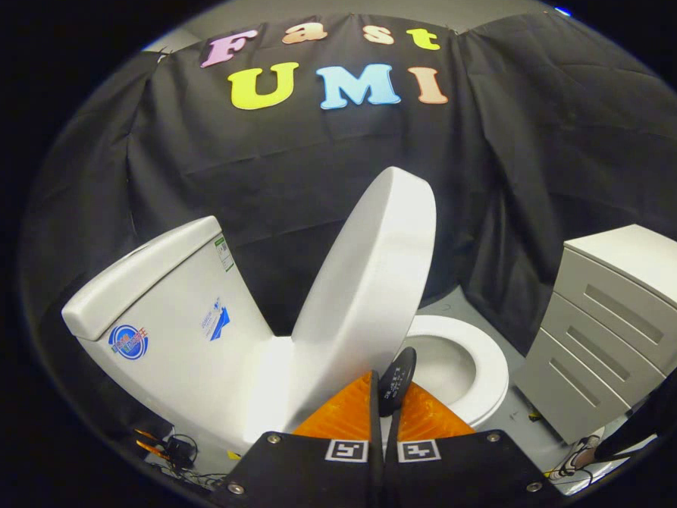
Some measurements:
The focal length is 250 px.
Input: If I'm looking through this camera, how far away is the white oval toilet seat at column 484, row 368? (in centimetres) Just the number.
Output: 31.8
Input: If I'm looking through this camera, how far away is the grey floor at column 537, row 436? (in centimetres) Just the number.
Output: 30.9
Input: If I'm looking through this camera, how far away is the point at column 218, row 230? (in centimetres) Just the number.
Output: 40.5
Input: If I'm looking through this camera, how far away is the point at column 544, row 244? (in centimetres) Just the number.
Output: 73.4
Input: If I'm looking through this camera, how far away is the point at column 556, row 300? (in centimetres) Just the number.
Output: 35.6
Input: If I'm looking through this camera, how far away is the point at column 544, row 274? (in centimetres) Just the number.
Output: 76.2
